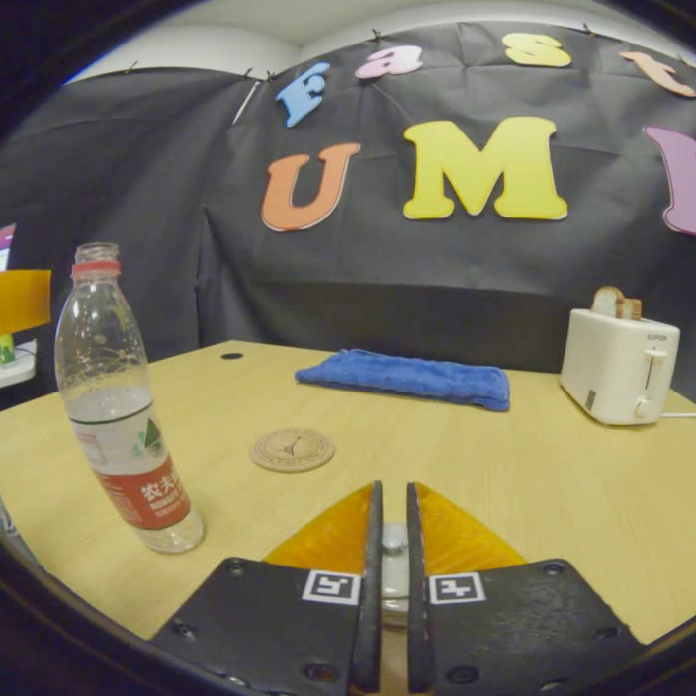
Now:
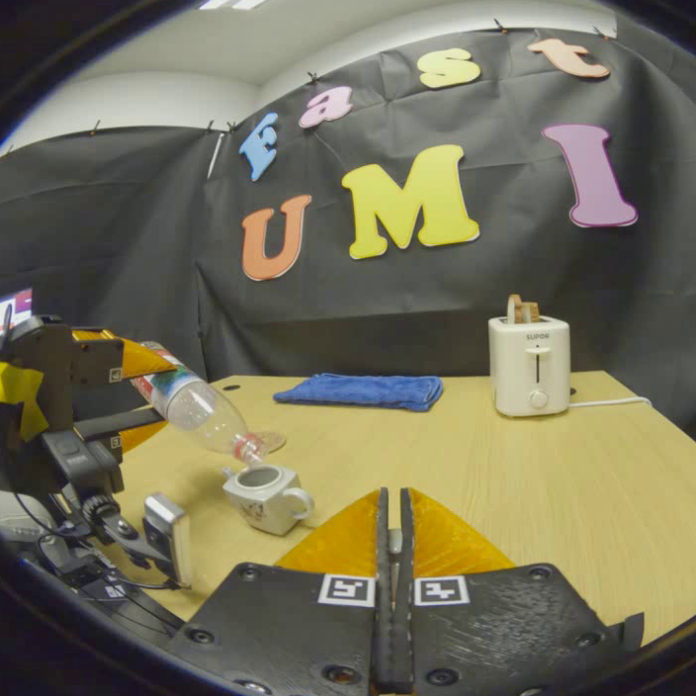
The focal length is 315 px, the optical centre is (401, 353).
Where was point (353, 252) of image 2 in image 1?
[408, 211]
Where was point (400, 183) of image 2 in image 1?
[479, 145]
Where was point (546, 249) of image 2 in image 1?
[635, 245]
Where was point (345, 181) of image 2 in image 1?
[409, 133]
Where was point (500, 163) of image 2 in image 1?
[594, 148]
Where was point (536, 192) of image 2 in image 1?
[630, 185]
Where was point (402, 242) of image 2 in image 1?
[474, 208]
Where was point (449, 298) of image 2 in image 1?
[523, 278]
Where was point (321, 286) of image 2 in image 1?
[361, 244]
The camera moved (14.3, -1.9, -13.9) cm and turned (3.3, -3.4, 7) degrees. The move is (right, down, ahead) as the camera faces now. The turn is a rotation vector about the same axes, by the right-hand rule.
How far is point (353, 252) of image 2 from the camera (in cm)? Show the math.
Same point in image 1: (408, 211)
Lens distortion: too large to triangulate
Depth by eye: about 80.3 cm
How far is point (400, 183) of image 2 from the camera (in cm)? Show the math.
Same point in image 1: (479, 145)
Lens distortion: too large to triangulate
Depth by eye: about 70.2 cm
